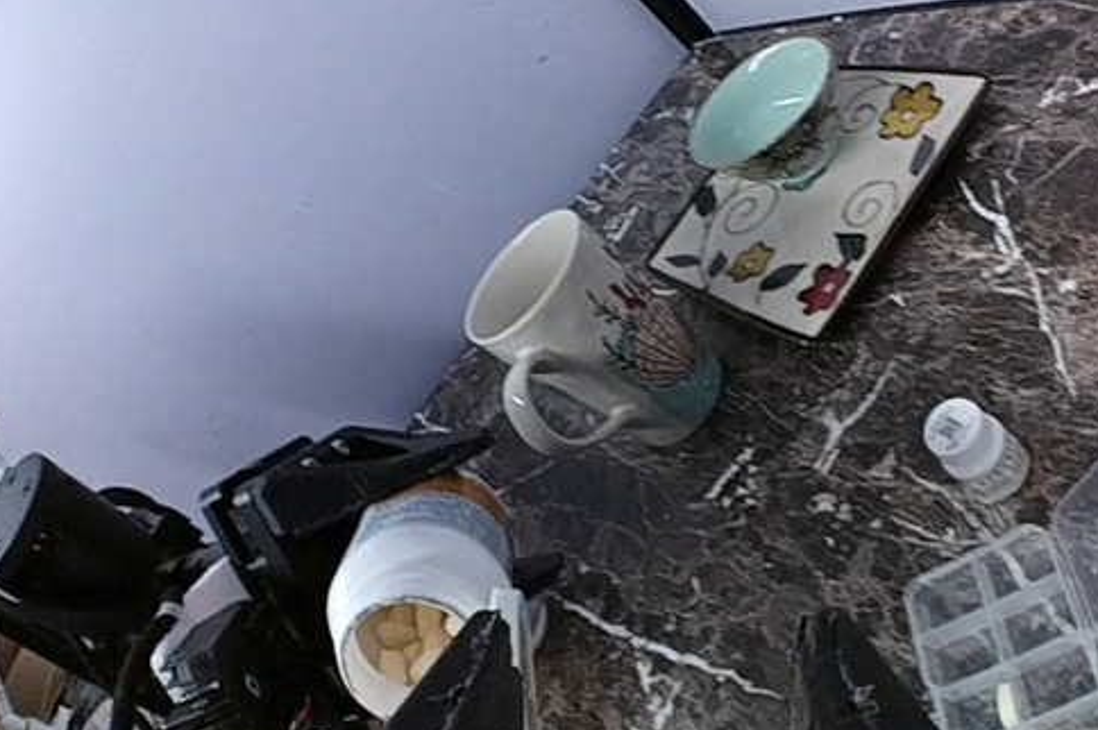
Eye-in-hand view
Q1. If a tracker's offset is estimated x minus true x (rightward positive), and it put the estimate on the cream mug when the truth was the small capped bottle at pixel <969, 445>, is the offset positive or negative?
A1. Negative

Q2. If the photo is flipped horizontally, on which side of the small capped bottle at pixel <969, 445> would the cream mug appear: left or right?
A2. Right

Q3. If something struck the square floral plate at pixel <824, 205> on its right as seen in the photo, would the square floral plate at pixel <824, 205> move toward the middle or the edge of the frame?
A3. The middle

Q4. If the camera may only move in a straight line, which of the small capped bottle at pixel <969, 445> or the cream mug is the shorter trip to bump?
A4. The small capped bottle

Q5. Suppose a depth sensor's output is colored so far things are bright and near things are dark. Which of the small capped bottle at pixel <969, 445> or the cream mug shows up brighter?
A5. The cream mug

